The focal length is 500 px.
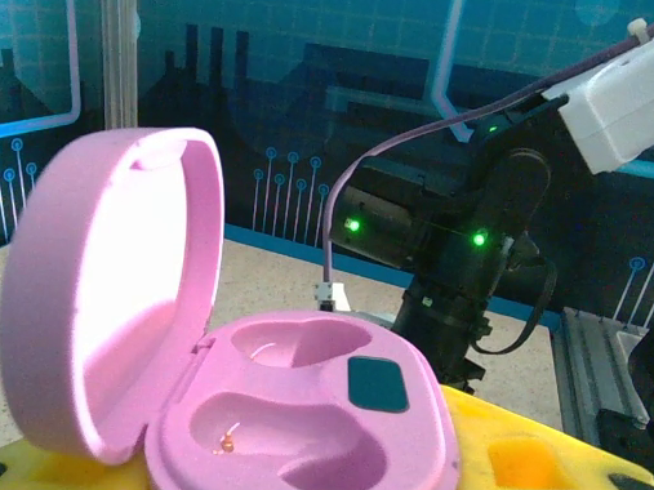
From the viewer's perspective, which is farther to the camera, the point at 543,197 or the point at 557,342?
the point at 557,342

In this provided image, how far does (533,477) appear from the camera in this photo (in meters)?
0.08

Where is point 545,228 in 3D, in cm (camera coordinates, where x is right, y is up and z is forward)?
(28.7, 2.2, 67.8)

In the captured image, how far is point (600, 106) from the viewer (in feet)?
0.97

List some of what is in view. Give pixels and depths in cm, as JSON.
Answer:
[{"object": "pink pebble-shaped plastic charging case", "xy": [310, 427], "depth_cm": 7.4}]

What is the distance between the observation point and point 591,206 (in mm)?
651

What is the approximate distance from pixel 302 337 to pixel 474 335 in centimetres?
28.4

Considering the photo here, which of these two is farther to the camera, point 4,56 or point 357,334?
point 4,56

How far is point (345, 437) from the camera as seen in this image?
0.235 ft

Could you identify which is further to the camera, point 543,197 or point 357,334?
point 543,197

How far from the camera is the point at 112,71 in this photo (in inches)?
30.38

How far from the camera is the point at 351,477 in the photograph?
0.07 meters

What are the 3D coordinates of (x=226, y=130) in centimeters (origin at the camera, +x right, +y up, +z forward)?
(-15.9, 18.0, 77.8)

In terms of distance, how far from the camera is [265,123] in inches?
29.67

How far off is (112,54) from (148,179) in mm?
787

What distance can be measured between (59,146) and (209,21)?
294 millimetres

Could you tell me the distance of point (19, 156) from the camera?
0.67 metres

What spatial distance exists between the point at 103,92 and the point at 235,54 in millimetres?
234
